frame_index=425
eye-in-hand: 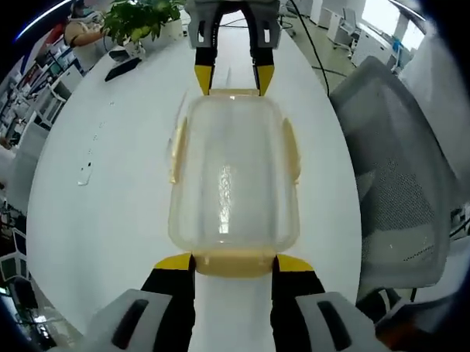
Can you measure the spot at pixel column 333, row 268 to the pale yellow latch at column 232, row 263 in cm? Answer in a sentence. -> Between the spot at pixel column 333, row 268 and the pale yellow latch at column 232, row 263, the distance is 20.2 cm.
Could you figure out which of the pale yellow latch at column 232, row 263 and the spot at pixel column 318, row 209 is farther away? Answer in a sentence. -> Checking the pale yellow latch at column 232, row 263 against the spot at pixel column 318, row 209, the farther from the camera turns out to be the spot at pixel column 318, row 209.
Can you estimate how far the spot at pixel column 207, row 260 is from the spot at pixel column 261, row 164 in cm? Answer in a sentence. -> The segment joining the spot at pixel column 261, row 164 and the spot at pixel column 207, row 260 has a length of 12.4 cm.
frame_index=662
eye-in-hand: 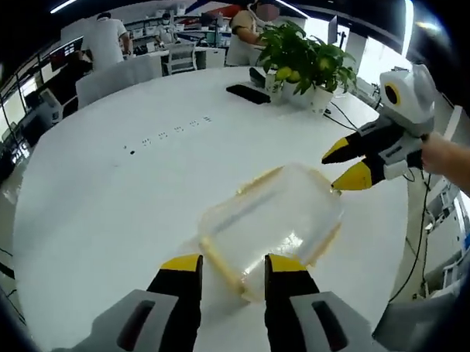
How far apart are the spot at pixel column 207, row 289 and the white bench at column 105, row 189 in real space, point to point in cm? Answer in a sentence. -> The spot at pixel column 207, row 289 and the white bench at column 105, row 189 sit about 24.6 cm from each other.
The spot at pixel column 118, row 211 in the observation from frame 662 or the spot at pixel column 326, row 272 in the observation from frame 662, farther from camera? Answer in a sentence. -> From the camera's viewpoint, the farther of the spot at pixel column 118, row 211 in the observation from frame 662 and the spot at pixel column 326, row 272 in the observation from frame 662 is the spot at pixel column 118, row 211 in the observation from frame 662.
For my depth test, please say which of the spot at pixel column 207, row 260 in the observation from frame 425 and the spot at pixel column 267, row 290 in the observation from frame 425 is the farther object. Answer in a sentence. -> Comparing the spot at pixel column 267, row 290 in the observation from frame 425 and the spot at pixel column 207, row 260 in the observation from frame 425, the more distant object is the spot at pixel column 267, row 290 in the observation from frame 425.
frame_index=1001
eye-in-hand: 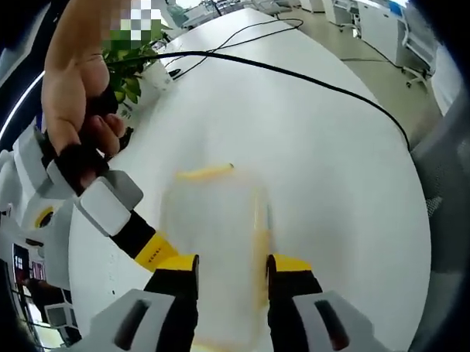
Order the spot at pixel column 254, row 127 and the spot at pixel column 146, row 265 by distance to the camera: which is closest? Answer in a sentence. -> Between the spot at pixel column 254, row 127 and the spot at pixel column 146, row 265, the one closer to the camera is the spot at pixel column 146, row 265.
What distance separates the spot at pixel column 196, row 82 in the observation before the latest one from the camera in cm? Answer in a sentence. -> The camera is separated from the spot at pixel column 196, row 82 in the observation before the latest one by 63.7 cm.
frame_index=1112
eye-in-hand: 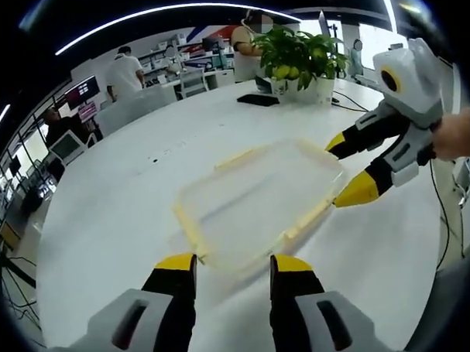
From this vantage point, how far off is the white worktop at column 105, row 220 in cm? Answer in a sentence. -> From the lens, the white worktop at column 105, row 220 is about 23.3 cm away.
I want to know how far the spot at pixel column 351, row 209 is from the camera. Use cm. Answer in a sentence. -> From the viewpoint of this photo, the spot at pixel column 351, row 209 is 19.1 cm away.
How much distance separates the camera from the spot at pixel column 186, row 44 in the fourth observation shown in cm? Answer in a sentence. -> In camera coordinates, the spot at pixel column 186, row 44 in the fourth observation shown has a depth of 407.0 cm.
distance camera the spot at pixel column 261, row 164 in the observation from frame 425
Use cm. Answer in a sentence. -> The spot at pixel column 261, row 164 in the observation from frame 425 is at a depth of 19.2 cm.
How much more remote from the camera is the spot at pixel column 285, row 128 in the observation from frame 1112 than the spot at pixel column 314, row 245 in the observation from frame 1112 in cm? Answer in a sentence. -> Relative to the spot at pixel column 314, row 245 in the observation from frame 1112, the spot at pixel column 285, row 128 in the observation from frame 1112 is further back by 22.4 cm.
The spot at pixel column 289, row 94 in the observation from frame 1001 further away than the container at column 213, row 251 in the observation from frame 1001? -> Yes.
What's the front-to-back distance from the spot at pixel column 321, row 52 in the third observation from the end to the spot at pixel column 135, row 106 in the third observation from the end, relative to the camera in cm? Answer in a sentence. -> Along the optical axis, the spot at pixel column 135, row 106 in the third observation from the end is offset behind the spot at pixel column 321, row 52 in the third observation from the end by 10.5 cm.
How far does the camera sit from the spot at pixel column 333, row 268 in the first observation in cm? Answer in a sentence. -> Measured from the camera, the spot at pixel column 333, row 268 in the first observation is 19.7 cm away.
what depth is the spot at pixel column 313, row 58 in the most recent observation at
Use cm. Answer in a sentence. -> Looking through the camera, the spot at pixel column 313, row 58 in the most recent observation is about 40.1 cm away.
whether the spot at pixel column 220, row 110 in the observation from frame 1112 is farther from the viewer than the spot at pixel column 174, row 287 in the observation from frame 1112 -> Yes.
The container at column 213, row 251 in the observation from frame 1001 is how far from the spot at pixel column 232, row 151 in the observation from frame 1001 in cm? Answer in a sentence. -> The vector from the spot at pixel column 232, row 151 in the observation from frame 1001 to the container at column 213, row 251 in the observation from frame 1001 has a length of 14.5 cm.
